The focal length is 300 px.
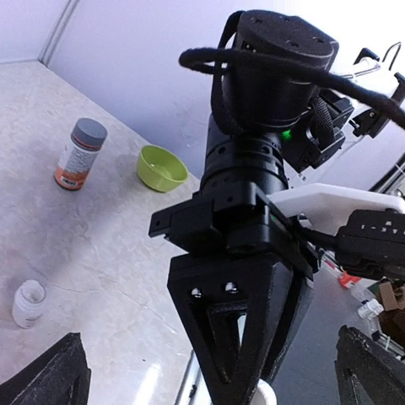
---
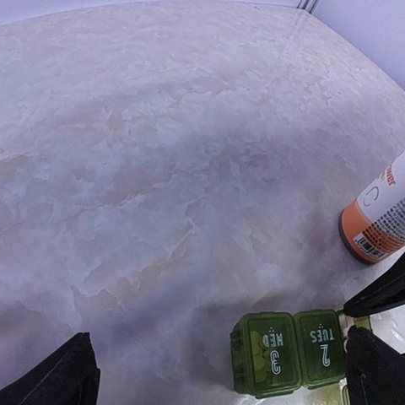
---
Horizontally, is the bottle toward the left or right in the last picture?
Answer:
right
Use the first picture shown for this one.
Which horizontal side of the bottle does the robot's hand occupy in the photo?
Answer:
right
